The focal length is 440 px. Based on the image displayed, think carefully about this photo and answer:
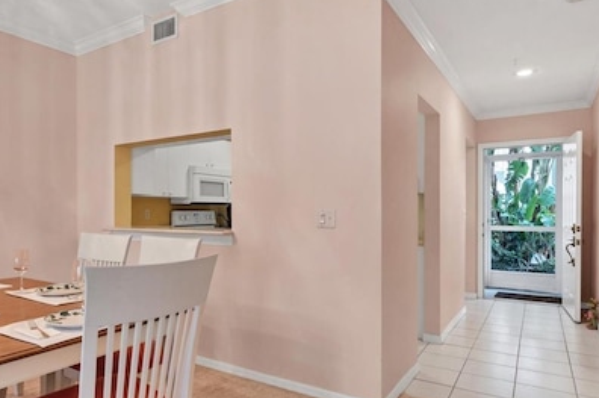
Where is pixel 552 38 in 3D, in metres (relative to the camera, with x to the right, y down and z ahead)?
(1.86, -1.17, 3.73)

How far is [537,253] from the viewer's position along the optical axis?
22.1 ft

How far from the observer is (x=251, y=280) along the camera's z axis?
296 centimetres

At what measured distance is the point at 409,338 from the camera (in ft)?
9.98

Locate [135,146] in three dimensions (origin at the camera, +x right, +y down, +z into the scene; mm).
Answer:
(-1436, -455, 3755)

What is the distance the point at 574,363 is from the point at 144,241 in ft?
10.9

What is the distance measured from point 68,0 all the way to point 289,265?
2480 millimetres

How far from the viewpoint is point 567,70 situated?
4.54 m

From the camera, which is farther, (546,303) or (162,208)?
(546,303)

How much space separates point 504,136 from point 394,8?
385 centimetres

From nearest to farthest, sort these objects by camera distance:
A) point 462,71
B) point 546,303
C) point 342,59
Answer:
point 342,59
point 462,71
point 546,303

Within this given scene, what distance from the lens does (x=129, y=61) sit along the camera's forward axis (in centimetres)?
366

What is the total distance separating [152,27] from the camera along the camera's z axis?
3.52 metres

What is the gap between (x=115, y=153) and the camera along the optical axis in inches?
147

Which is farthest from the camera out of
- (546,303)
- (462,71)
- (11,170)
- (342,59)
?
(546,303)

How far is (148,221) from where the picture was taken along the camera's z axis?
14.6 feet

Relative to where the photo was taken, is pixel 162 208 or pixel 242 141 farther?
pixel 162 208

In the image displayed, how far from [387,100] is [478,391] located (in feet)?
6.23

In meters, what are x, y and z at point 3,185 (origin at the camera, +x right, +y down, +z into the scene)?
(-2.41, -0.11, 3.35)

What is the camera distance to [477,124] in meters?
6.25

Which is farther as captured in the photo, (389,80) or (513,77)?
(513,77)

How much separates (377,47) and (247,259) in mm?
1510

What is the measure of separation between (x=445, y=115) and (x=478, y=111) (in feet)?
6.50
